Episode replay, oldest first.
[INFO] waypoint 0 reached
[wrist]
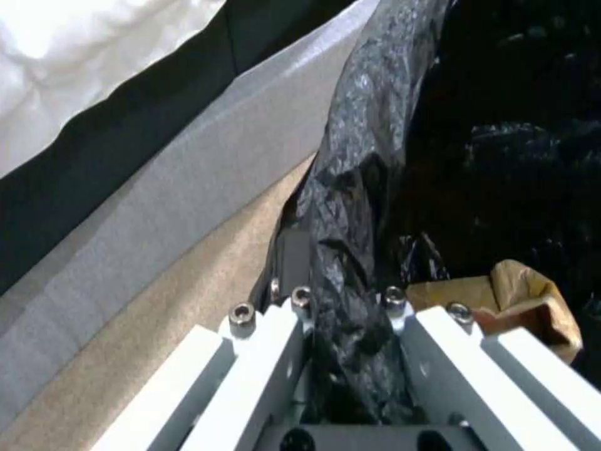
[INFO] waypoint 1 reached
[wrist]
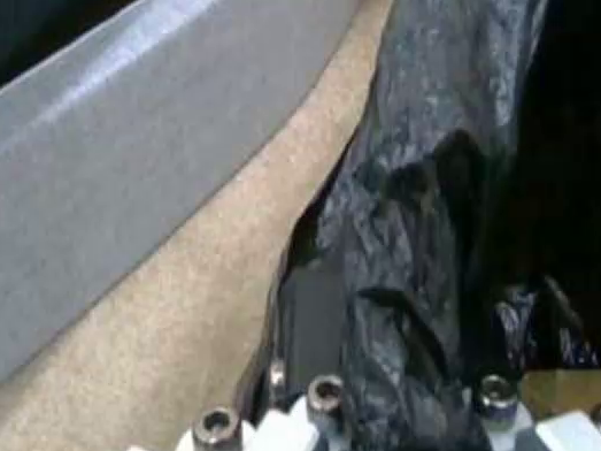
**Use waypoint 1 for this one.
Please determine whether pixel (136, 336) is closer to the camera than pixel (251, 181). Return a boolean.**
True

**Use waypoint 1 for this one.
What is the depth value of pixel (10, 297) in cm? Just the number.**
48.6

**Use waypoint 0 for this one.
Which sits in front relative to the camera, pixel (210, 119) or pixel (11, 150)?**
pixel (11, 150)

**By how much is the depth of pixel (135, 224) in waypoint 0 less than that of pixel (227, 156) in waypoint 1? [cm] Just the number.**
18.1

